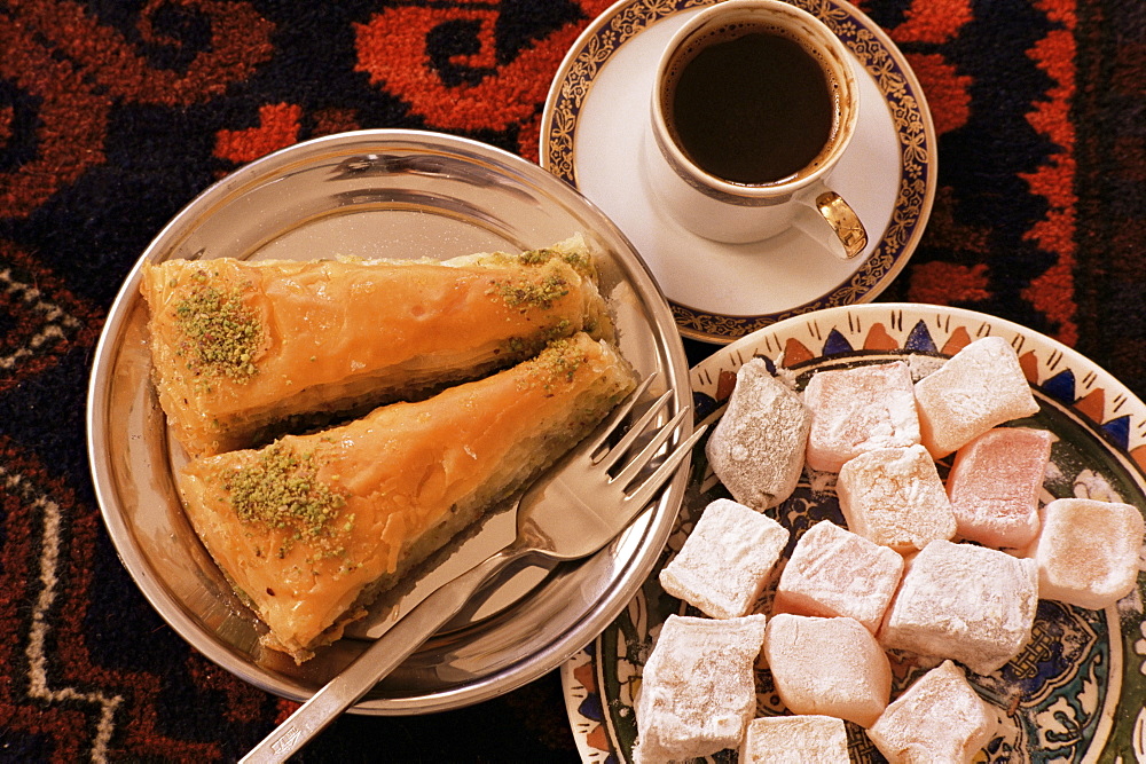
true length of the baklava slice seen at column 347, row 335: 0.132 m
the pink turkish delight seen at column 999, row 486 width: 0.027 m
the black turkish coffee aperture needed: 0.054 m
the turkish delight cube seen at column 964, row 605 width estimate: 0.044 m
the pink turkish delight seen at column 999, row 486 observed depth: 0.360 m
